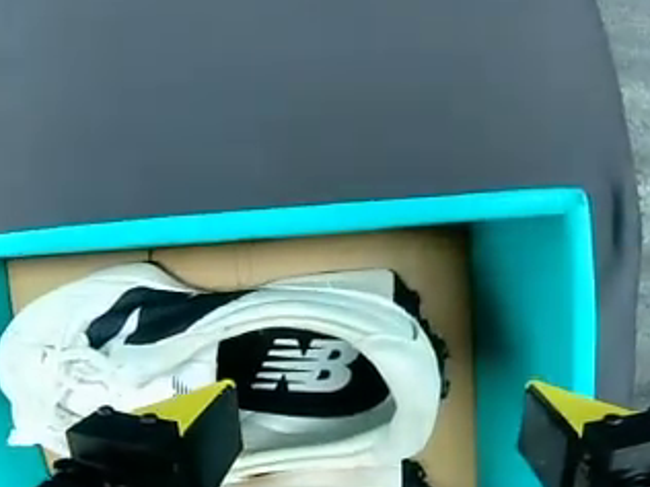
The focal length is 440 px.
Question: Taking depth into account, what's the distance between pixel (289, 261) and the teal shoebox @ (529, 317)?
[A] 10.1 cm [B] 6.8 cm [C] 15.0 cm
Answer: [C]

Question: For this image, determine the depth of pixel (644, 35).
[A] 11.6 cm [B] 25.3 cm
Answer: [B]

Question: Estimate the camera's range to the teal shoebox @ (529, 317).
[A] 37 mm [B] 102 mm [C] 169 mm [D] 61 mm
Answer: [C]

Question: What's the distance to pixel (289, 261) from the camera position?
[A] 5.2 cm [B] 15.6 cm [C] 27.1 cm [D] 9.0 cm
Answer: [C]

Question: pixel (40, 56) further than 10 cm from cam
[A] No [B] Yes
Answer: [B]

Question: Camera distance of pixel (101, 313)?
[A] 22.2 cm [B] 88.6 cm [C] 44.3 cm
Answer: [A]

